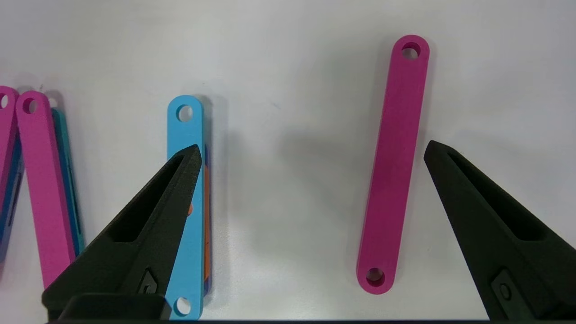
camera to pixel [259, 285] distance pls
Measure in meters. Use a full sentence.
The camera is separated from pixel [259, 285] by 0.155 m.
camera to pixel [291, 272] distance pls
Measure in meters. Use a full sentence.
Along the camera's viewing axis, pixel [291, 272] is 0.153 m out.
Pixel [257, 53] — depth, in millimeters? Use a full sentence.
From where the picture was taken, pixel [257, 53] is about 163 mm away.
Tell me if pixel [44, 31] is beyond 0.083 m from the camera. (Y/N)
Y
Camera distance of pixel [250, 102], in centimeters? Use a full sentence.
The camera is separated from pixel [250, 102] by 16.2 cm.
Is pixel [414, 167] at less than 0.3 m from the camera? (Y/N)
Y
